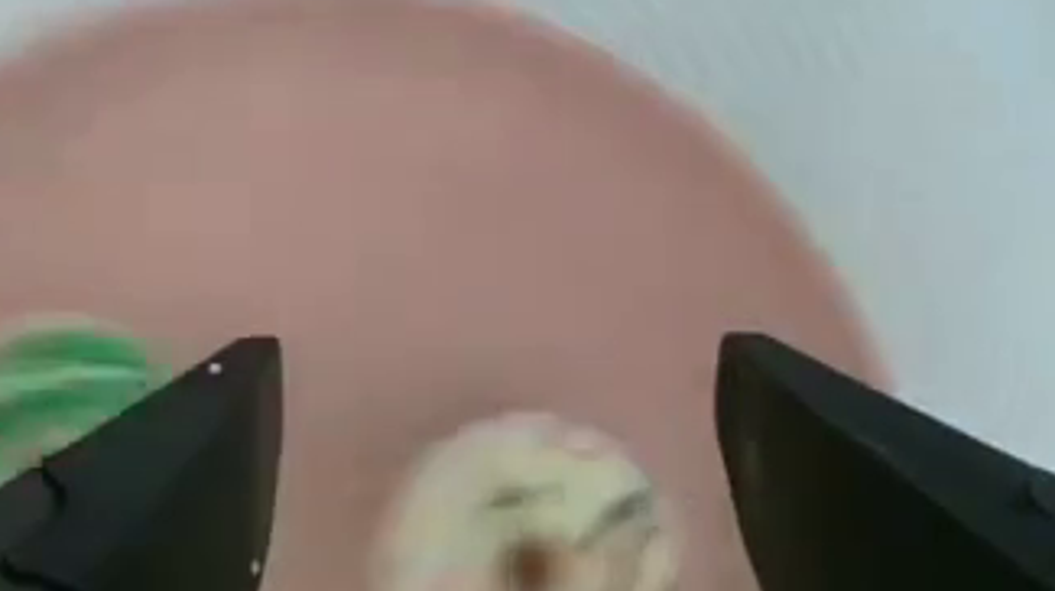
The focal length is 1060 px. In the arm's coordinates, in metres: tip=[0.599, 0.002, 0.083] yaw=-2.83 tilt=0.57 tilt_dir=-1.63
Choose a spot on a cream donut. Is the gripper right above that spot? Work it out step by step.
Cream donut: at (530, 553)
Going straight down, the gripper lands at: (391, 398)
Gap right in the image ≈ 0.023 m
Gap up in the image ≈ -0.025 m
Image right, in the arm's axes = (cos(yaw), sin(yaw)) = (cos(-2.83), sin(-2.83)) = (-0.952, -0.307)
Image up, in the arm's axes = (-sin(yaw), cos(yaw)) = (0.307, -0.952)
Move = gap right * image right + gap up * image up = 0.023 * (-0.952, -0.307) + (-0.025) * (0.307, -0.952) = (-0.030, 0.017) m
Goal = tip + move = (0.599, 0.002) + (-0.030, 0.017) = (0.569, 0.019) m
Length of the move = sqrt((-0.030)^2 + 0.017^2) = 0.034 m
Lined up (within 0.02 m)? 0.034 >= 0.02, so no
